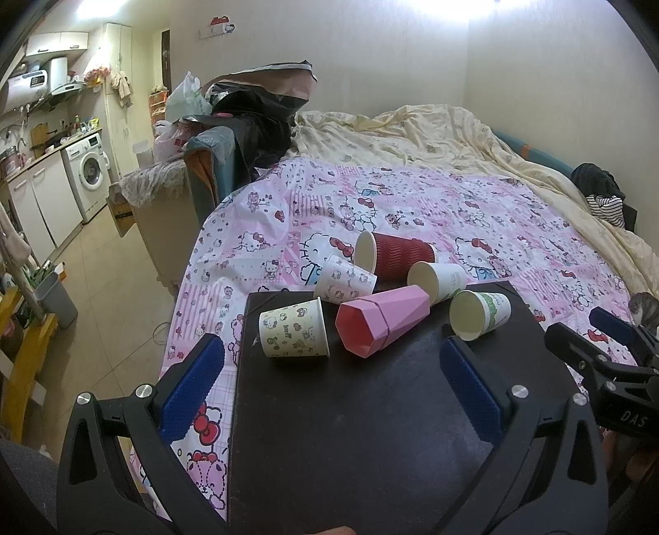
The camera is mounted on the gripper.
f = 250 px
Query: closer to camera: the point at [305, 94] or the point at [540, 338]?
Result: The point at [540, 338]
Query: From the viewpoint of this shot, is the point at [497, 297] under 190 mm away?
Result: No
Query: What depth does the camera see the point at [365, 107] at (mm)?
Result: About 1465 mm
